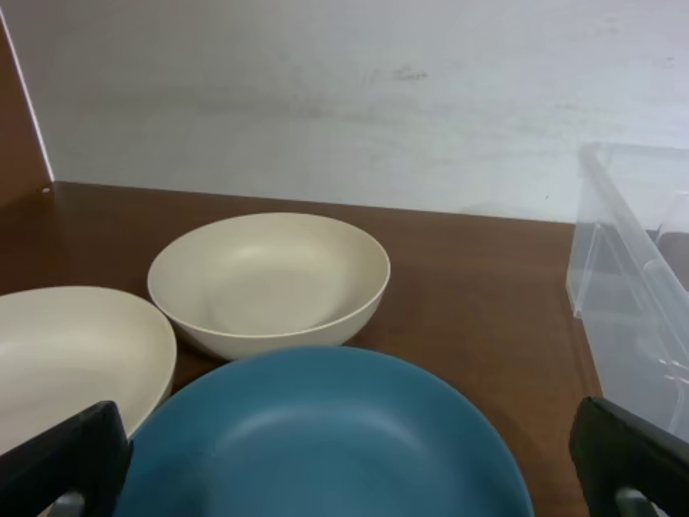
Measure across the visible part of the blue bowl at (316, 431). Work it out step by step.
Real size ≈ 18.8 cm
Edge pixels: (138, 432), (494, 432)
Apparent size = 494 − 138 = 356 px
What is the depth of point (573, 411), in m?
0.33
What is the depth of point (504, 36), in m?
0.51
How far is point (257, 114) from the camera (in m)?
0.60
